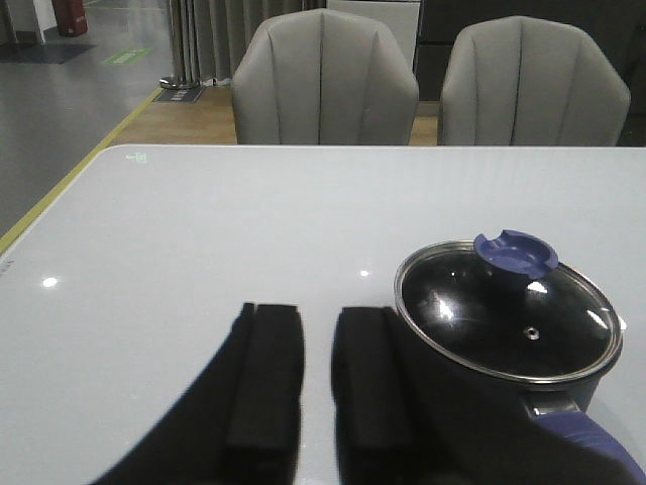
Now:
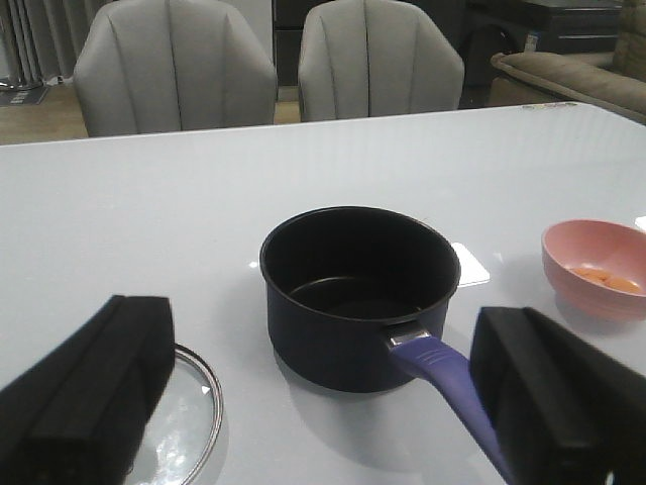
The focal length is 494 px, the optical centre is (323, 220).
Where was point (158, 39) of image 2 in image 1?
[310, 53]
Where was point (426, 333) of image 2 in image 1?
[575, 408]
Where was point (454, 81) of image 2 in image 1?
[616, 111]
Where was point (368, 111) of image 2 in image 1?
[512, 136]
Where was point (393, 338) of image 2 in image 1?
[536, 408]
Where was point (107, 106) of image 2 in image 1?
[257, 113]
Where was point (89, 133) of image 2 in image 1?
[238, 138]
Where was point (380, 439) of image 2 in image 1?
out of view
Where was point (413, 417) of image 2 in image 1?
out of view
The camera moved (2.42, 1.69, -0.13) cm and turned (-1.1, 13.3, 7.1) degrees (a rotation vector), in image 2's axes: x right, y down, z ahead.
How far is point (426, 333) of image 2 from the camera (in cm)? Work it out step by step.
Match in image 1: (575, 408)
Lens distortion: small
Without the rotation = (575, 408) rotated by (1.1, -13.3, -7.1) degrees = (461, 359)
Shift in x = 461 - 426 = 35 px
Pixels from centre = 461 - 323 = 138 px
Depth = (focal length * move right - pixels from centre * move ahead) / shift = (494 * 2.42 - 138 * (-0.13)) / 35 = (1195.48 - (-17.94)) / 35 = 1213.42 / 35 = 34.7 cm
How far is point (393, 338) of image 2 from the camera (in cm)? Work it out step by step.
Match in image 1: (536, 408)
Lens distortion: small
Without the rotation = (536, 408) rotated by (1.1, -13.3, -7.1) degrees = (428, 365)
Shift in x = 428 - 393 = 35 px
Pixels from centre = 428 - 323 = 105 px
Depth = (focal length * move right - pixels from centre * move ahead) / shift = (494 * 2.42 - 105 * (-0.13)) / 35 = (1195.48 - (-13.65)) / 35 = 1209.13 / 35 = 34.5 cm
